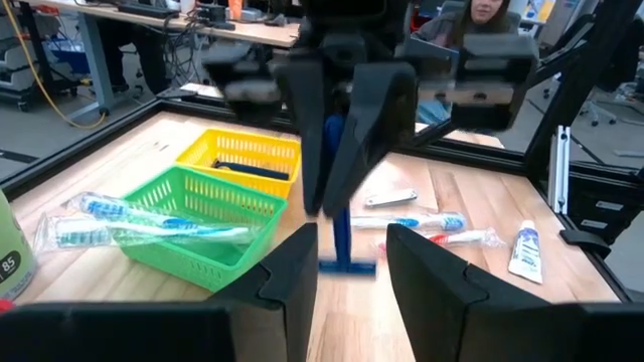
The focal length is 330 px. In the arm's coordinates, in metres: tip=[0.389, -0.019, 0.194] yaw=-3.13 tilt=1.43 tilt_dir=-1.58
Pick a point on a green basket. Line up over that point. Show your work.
Green basket: pixel (186, 191)
Where the gripper would land: below the picture
Offset right in the picture ~ -0.158 m
Offset up in the picture ~ 0.254 m
Picture right, in the arm's axes = (cos(yaw), sin(yaw)) = (cos(-3.13), sin(-3.13)) = (-1.000, -0.012)
Picture up, in the arm's axes = (-sin(yaw), cos(yaw)) = (0.012, -1.000)
Move = offset right * picture right + offset up * picture up = -0.158 * (-1.000, -0.012) + 0.254 * (0.012, -1.000) = (0.161, -0.252) m
New position = tip + move = (0.389, -0.019) + (0.161, -0.252) = (0.550, -0.271) m
Distance to move = sqrt(0.161**2 + (-0.252)**2) = 0.299 m
Lined up before moving (within 0.02 m)? 0.299 >= 0.02, so no
